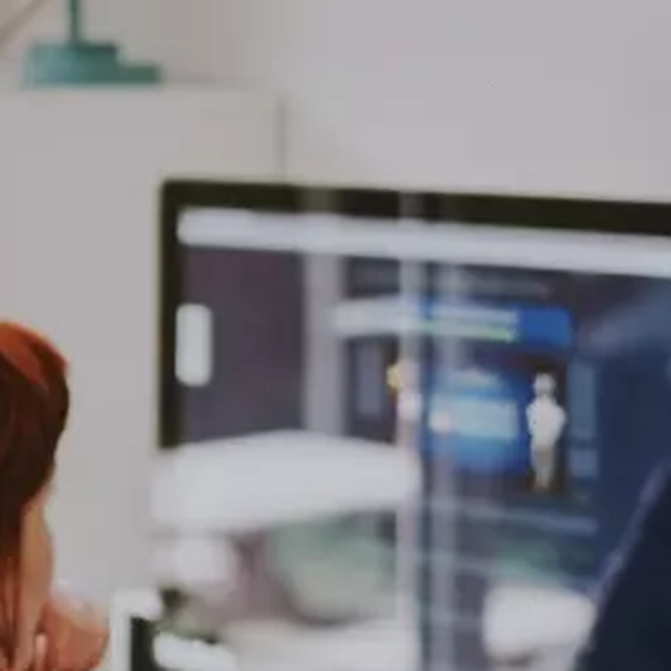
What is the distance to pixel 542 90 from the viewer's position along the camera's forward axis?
234 cm

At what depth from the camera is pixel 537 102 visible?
7.70 feet

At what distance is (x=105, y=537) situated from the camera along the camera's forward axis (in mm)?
2478

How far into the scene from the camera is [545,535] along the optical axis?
2.04m

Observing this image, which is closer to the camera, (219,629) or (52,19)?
(219,629)

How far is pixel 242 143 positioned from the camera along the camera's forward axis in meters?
2.55

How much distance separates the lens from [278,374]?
2228 mm

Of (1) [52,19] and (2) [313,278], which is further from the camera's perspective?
(1) [52,19]

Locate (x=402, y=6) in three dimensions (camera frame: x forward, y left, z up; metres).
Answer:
(2.46, -0.06, 0.29)

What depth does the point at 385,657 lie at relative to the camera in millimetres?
2162

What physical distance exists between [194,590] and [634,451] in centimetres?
49

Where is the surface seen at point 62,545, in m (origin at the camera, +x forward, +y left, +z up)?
(2.45, 0.24, -0.19)

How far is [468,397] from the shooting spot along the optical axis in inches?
82.0

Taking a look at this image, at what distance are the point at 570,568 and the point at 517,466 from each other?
0.09 m

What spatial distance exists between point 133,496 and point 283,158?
348 millimetres

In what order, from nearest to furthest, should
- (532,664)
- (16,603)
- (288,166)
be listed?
(16,603), (532,664), (288,166)

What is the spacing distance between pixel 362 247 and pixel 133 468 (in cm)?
45

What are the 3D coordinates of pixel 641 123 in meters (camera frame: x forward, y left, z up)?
(2.27, -0.25, 0.17)

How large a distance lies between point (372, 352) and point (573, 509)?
0.76 feet

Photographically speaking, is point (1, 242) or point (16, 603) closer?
point (16, 603)

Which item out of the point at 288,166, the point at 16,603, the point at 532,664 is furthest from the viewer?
the point at 288,166

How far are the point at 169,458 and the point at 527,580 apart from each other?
1.29ft

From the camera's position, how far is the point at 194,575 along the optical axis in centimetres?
229
